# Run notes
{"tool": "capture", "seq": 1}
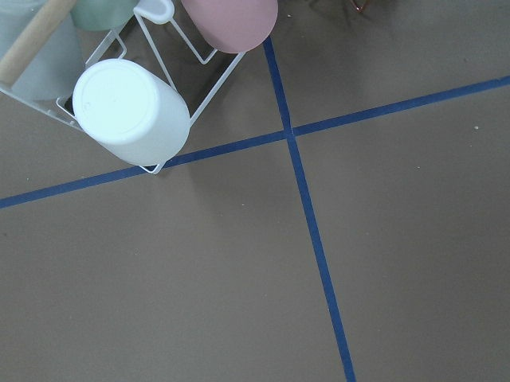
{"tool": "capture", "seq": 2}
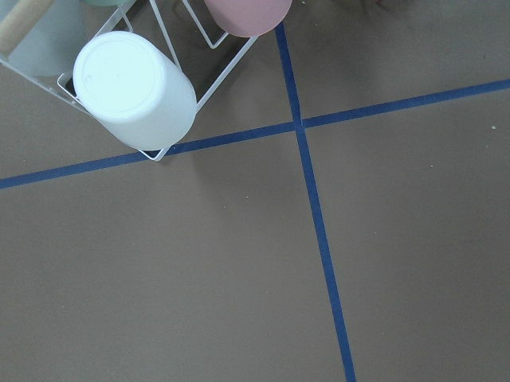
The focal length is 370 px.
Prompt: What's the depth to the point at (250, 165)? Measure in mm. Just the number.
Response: 386

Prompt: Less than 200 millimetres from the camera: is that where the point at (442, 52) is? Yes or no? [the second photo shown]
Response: no

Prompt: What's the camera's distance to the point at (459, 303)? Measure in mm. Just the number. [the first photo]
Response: 392

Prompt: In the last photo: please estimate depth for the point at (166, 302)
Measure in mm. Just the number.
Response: 381

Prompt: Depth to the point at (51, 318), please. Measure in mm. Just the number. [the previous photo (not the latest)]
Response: 398

